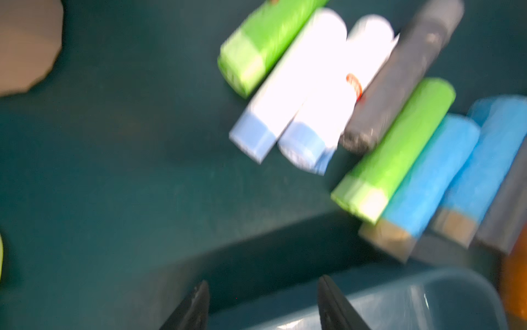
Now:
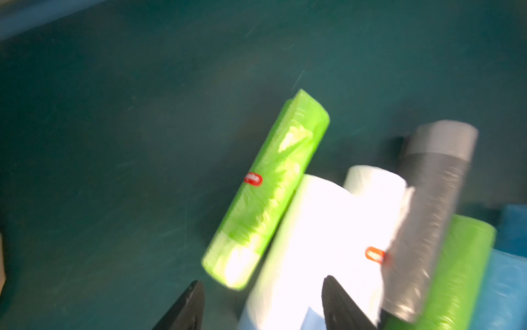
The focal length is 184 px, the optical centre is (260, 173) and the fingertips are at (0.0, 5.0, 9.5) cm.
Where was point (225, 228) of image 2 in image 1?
[245, 27]
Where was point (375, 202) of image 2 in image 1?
[365, 45]
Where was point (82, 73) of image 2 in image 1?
out of view
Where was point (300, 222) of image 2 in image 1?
[302, 44]
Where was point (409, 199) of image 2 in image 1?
[392, 49]
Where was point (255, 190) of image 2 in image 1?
[273, 7]
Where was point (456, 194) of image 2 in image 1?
[432, 54]
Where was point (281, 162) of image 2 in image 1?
out of view
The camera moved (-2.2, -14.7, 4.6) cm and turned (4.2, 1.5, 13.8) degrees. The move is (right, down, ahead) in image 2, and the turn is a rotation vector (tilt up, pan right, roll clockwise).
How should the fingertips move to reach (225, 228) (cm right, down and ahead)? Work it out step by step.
In image 1: (245, 27)
Lens distortion: small, but non-square pixels can throw off triangulation
Estimated depth ≈ 13.9 cm
Right of the camera ≈ -2.6 cm
Down from the camera ≈ 3.9 cm
From the fingertips = (right, down, depth) − fingertips = (-2.6, 3.9, 13.9) − (0.0, 5.0, 9.5) = (-2.6, -1.1, 4.4) cm
Between the fingers? no
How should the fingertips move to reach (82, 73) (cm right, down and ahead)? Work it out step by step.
In image 1: out of view, so can't triangulate
Estimated depth ≈ 17.4 cm
Right of the camera ≈ -16.8 cm
Down from the camera ≈ -8.8 cm
From the fingertips = (right, down, depth) − fingertips = (-16.8, -8.8, 17.4) − (0.0, 5.0, 9.5) = (-16.8, -13.8, 7.9) cm
Between the fingers? no
